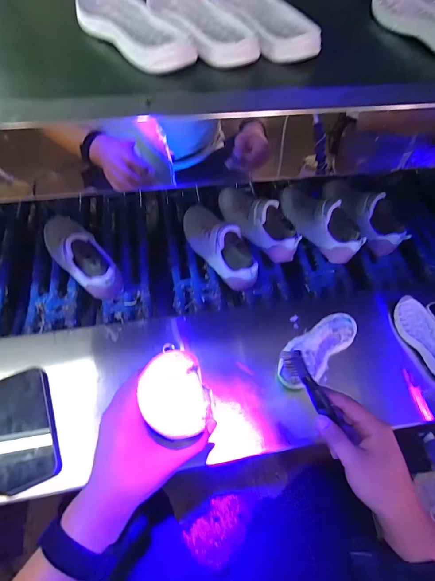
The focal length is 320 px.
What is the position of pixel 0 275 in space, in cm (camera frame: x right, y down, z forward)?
(-45.6, -3.2, 66.3)

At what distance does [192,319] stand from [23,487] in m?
0.358

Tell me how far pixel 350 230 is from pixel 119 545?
0.633 metres

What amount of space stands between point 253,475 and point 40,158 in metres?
1.224

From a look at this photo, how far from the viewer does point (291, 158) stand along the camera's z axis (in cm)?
98.6

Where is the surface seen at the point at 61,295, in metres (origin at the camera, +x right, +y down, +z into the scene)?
(-0.313, 0.010, 0.632)

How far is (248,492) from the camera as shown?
1103 mm

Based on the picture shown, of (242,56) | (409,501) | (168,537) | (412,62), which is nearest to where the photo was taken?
(409,501)

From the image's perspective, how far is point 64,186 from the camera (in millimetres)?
957

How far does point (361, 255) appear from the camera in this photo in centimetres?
71.4

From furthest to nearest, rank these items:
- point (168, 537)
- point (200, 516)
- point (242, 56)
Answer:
1. point (200, 516)
2. point (168, 537)
3. point (242, 56)

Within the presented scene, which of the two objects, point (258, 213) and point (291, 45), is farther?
point (258, 213)

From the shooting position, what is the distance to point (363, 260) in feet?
2.344

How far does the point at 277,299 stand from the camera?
2.137ft

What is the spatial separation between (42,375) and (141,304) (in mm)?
209

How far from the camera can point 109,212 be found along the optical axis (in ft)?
2.506

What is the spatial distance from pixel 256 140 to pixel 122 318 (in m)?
0.460

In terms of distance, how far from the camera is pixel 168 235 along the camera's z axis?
0.727 metres

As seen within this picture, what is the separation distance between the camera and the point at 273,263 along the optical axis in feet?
2.247

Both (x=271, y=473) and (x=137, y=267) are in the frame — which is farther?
(x=271, y=473)

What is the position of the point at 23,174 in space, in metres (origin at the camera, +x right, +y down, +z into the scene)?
(-0.533, -0.317, 0.866)

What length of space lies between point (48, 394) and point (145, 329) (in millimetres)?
179
